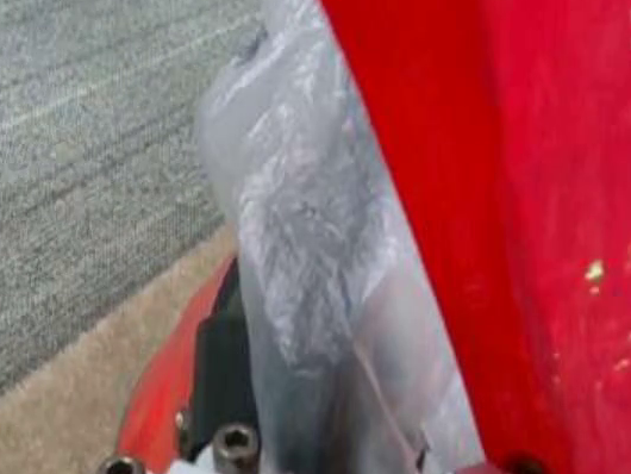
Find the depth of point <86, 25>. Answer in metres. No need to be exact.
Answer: ~0.63 meters.
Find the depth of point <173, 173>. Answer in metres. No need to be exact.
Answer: ~0.57 meters.
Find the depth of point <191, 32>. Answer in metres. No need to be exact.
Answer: ~0.71 meters.
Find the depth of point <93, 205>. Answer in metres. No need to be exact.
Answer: ~0.50 meters.
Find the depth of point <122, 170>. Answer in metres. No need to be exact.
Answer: ~0.54 meters.
